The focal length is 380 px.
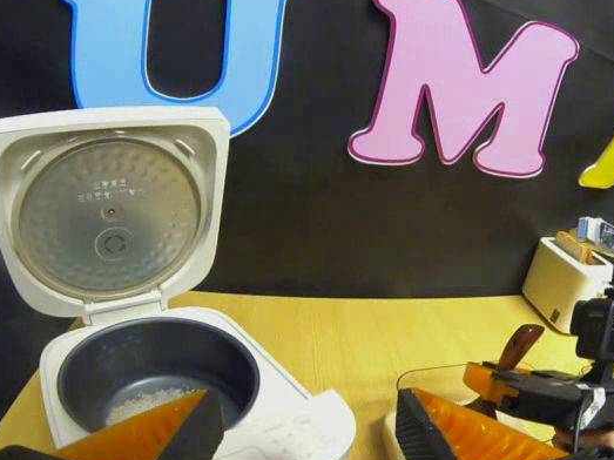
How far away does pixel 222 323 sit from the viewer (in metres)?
0.439

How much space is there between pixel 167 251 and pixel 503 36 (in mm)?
578

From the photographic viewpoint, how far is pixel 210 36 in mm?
422

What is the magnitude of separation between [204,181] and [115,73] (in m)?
0.241

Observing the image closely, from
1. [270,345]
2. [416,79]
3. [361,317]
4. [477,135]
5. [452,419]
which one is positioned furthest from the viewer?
[361,317]

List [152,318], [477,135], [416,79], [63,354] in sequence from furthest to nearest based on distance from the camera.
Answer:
1. [477,135]
2. [416,79]
3. [152,318]
4. [63,354]

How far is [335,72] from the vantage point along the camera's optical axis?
1.547 ft

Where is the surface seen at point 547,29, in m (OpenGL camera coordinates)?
(0.378, 0.361, -0.424)

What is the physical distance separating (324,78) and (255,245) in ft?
1.104

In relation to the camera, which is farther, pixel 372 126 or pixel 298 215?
pixel 298 215

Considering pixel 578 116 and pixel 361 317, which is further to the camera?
pixel 361 317

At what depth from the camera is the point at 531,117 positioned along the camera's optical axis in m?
0.519

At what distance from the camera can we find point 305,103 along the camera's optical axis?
19.59 inches

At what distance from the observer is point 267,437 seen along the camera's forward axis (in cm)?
23.5

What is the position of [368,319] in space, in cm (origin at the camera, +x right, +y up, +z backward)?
(12.0, -20.0, -71.3)

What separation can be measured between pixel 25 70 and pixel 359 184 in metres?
0.570

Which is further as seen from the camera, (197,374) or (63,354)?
(197,374)

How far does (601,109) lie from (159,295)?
0.814 m

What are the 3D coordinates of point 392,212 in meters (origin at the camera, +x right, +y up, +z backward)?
(0.145, 0.033, -0.626)

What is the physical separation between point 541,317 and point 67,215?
0.913m

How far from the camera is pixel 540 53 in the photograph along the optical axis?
1.472 feet

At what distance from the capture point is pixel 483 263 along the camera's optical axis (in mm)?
726

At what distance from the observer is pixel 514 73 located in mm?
471
